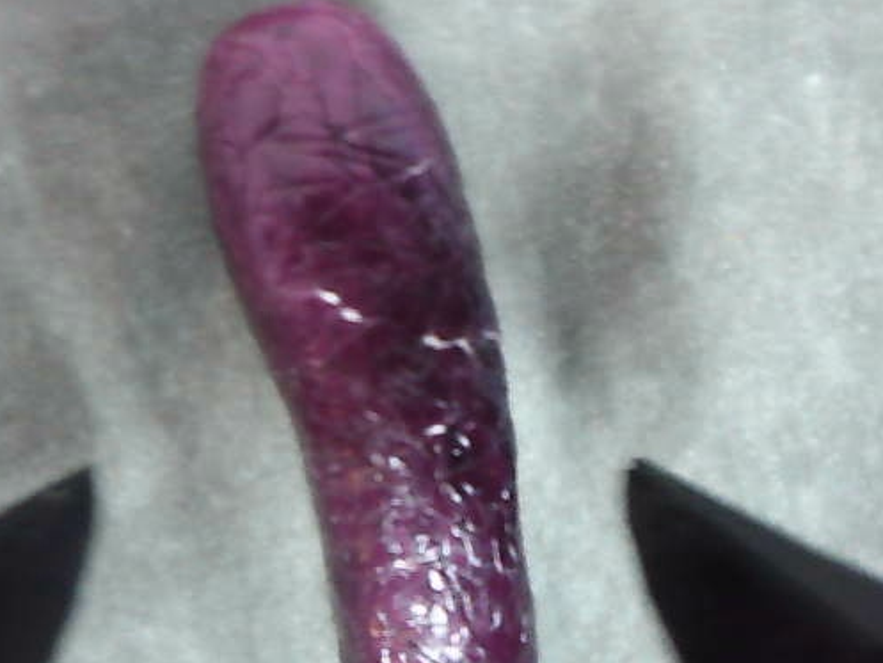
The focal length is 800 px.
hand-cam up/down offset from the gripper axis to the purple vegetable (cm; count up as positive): 2.4
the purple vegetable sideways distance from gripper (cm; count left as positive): -0.4
